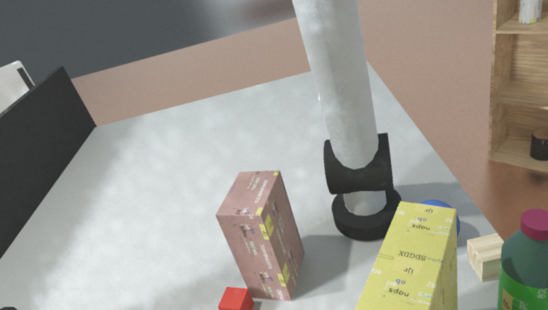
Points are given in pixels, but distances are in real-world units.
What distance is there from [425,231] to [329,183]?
0.755 ft

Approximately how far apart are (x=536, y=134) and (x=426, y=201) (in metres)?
1.353

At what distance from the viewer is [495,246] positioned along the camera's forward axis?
1.652 feet

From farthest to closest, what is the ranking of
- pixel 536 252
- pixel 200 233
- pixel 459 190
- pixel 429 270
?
pixel 200 233 → pixel 459 190 → pixel 536 252 → pixel 429 270

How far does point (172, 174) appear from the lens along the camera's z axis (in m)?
0.938

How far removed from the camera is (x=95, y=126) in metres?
1.324

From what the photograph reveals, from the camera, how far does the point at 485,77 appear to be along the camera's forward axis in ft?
7.779

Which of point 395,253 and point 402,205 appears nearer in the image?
point 395,253

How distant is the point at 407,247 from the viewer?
1.135ft

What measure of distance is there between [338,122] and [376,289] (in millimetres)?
235

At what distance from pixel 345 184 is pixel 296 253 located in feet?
0.413

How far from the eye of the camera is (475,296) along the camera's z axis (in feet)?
1.628

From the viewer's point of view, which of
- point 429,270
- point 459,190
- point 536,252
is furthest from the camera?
point 459,190

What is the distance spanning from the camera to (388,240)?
0.358 metres

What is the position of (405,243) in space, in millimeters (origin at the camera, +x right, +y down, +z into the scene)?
(116, 78, 350)

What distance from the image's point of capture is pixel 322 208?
0.705 metres

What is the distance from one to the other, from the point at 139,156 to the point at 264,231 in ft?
2.211

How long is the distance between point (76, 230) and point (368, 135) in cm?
65.6

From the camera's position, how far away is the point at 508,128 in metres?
1.812

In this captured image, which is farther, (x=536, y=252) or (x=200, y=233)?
(x=200, y=233)

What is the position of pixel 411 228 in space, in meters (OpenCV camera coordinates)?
(0.125, 0.067, 0.363)

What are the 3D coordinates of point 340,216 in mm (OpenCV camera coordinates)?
(105, 97, 625)

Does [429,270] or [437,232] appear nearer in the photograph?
[429,270]
